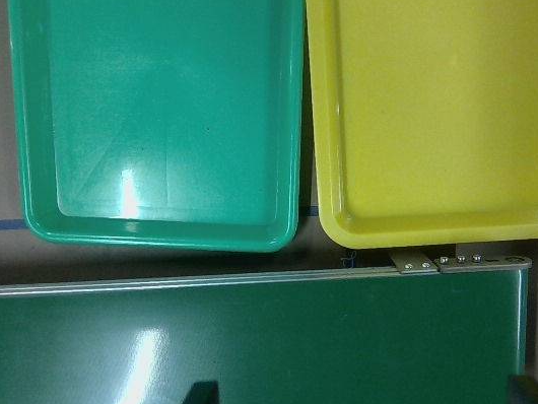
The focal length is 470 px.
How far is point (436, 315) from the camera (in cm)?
41.0
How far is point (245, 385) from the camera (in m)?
0.42
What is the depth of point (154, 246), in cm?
43.7
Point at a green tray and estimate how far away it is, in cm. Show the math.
Pixel: (158, 90)
Edge pixels: (16, 112), (299, 112)
Apparent span = 299 - 16 = 283 px
Actual span ≈ 24.9 cm
Distance from the camera = focal length * actual span / apparent span = 470 * 24.9 / 283 = 41.4 cm
